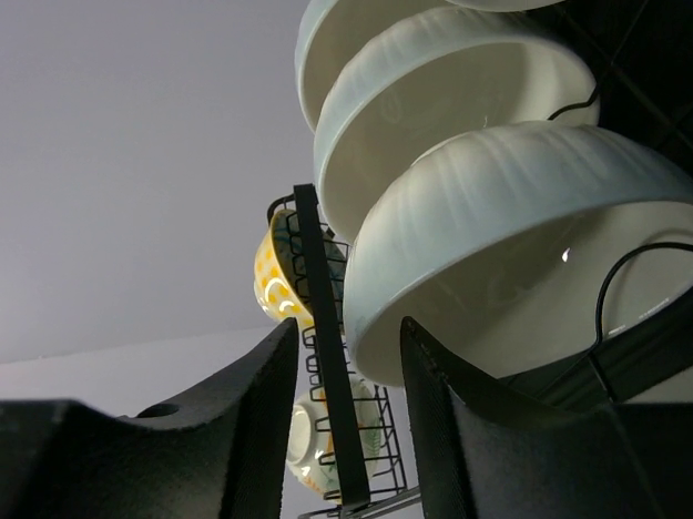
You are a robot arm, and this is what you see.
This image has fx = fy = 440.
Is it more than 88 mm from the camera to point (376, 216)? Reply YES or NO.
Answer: YES
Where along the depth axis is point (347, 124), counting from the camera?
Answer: Close to 147 mm.
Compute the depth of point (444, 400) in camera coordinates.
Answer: Looks like 84 mm.
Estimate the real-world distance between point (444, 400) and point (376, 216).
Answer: About 58 mm apart.
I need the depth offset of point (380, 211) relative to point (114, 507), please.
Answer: 87 mm more distance.
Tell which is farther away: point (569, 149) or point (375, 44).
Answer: Farther: point (375, 44)
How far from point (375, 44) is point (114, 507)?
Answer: That's roughly 147 mm.
